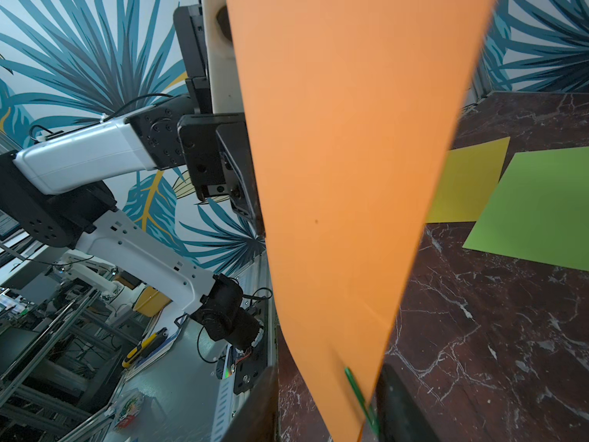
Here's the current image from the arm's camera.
Considering only the image's vertical axis, the way the lime green document lies from the thin green clip is up.
The horizontal direction the lime green document must move in the image to reach the thin green clip is left.
the depth move for the lime green document to reach the thin green clip, relative to the camera, is closer
